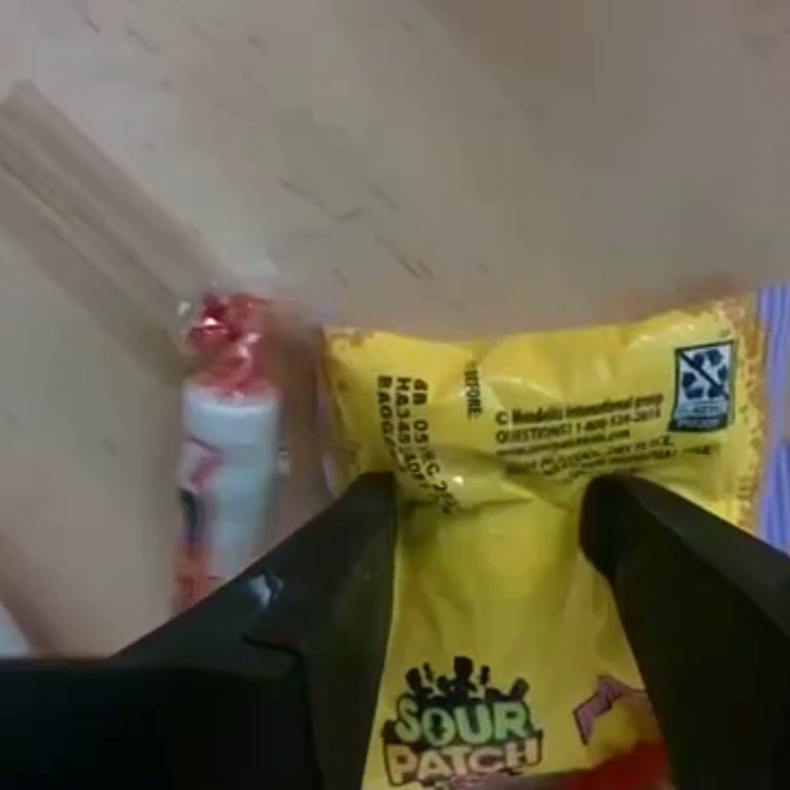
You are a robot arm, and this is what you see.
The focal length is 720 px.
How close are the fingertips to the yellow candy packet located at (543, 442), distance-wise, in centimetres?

Close to 1.7 cm.

